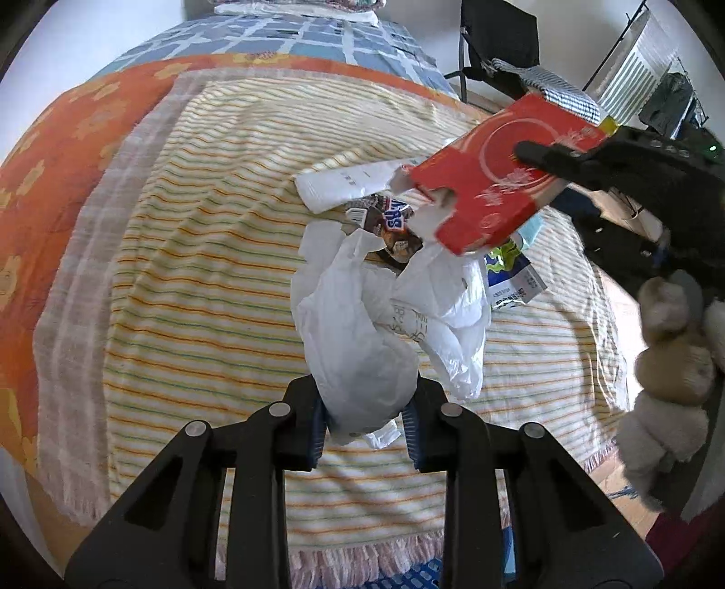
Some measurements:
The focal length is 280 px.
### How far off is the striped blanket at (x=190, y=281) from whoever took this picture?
Approx. 5.8 inches

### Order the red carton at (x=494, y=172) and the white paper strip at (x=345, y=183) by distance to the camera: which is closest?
The red carton

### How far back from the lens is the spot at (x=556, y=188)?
Approx. 4.6 inches

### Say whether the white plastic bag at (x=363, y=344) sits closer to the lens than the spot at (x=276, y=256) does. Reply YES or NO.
YES

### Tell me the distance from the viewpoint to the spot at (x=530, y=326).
Approx. 8.5 inches

